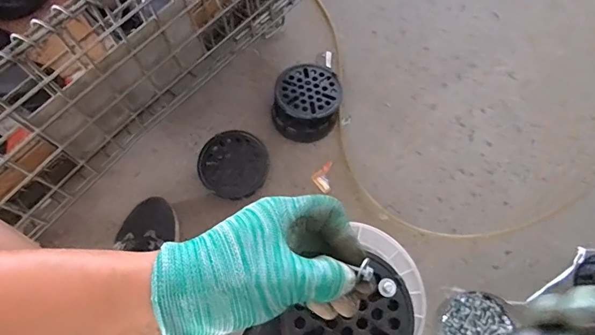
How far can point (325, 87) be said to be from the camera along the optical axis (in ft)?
2.583

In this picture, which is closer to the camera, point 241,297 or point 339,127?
point 241,297

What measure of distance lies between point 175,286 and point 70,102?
35.9cm

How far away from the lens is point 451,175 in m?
0.778

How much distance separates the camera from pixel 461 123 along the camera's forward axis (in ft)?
2.670

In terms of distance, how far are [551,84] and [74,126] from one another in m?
0.938

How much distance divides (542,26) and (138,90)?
2.920ft

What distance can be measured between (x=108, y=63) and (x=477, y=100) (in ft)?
2.287

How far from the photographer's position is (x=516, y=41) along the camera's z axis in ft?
2.960

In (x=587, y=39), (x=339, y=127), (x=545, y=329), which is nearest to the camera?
(x=545, y=329)

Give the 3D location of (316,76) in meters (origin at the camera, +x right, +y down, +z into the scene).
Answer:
(0.039, -0.185, 0.800)

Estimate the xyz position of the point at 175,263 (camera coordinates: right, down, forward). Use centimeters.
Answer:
(-7.0, 5.5, 22.7)

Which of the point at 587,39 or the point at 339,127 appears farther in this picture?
the point at 587,39

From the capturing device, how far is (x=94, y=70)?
18.84 inches

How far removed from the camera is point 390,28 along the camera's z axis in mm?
878

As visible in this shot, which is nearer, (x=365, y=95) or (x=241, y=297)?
(x=241, y=297)

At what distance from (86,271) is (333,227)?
155mm

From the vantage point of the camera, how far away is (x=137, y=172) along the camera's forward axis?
2.594 feet

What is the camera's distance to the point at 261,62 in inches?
33.75

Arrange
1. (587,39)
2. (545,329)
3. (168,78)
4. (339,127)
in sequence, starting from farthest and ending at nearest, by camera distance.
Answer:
(587,39)
(339,127)
(168,78)
(545,329)

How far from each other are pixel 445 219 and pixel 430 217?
0.104 ft

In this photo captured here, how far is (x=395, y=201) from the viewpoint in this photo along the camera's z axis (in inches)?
29.94

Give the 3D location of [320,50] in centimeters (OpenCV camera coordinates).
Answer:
(5.0, -25.8, 87.1)
